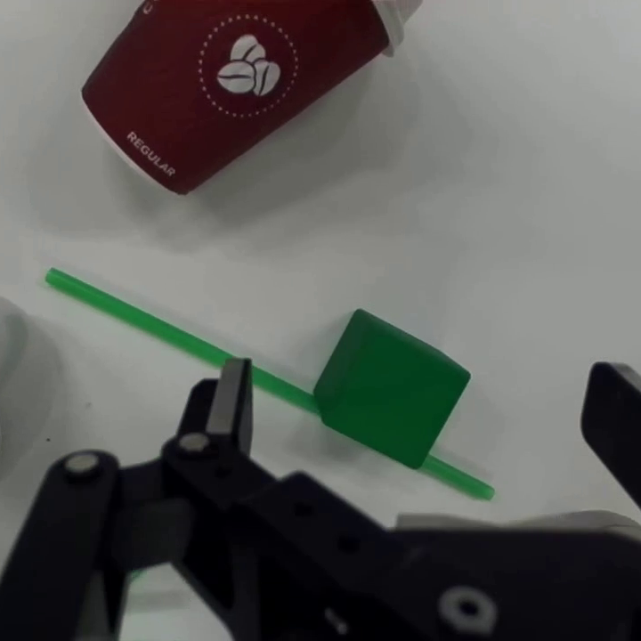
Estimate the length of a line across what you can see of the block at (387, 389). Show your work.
True size ≈ 5.1 cm
Opposite edges: (360, 441), (415, 338)
Size in the image = sqrt((415 - 360)^2 + (441 - 338)^2) = 117 px
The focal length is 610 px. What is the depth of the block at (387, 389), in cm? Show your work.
Distance from the camera = focal length * true size / size in the image = 610 * 5.1 / 117 = 26.6 cm
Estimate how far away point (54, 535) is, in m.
0.090
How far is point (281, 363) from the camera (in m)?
0.309
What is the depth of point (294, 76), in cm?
22.5
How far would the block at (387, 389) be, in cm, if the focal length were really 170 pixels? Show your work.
Distance from the camera = focal length * true size / size in the image = 170 * 5.1 / 117 = 7.4 cm
